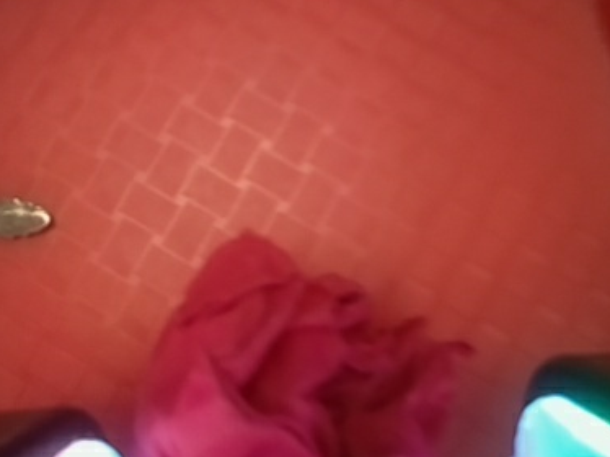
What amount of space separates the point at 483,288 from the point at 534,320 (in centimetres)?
1.3

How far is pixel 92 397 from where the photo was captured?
105mm

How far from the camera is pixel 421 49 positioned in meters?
0.114

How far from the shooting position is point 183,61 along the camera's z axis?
0.112 m

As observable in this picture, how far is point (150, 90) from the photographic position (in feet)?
0.366

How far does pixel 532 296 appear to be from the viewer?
110 millimetres

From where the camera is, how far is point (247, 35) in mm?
113

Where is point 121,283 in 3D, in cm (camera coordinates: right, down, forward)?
(-3.7, 1.1, 10.8)

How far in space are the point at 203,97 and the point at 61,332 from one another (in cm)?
5.5

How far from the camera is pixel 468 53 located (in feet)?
0.375

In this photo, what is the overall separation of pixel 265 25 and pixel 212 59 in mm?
13

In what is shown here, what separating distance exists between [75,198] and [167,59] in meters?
0.034

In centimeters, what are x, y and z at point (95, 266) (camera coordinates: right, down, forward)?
(-4.2, 0.8, 10.8)

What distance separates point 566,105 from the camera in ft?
0.373

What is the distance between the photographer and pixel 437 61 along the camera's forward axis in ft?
0.374

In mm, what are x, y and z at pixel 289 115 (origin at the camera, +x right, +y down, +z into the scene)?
(-3, -23, 112)

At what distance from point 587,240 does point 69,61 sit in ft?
0.376
